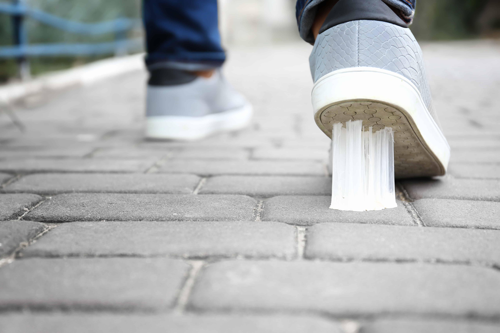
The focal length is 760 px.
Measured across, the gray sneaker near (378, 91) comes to 0.108 metres.
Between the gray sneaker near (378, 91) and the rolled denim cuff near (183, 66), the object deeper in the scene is the rolled denim cuff.
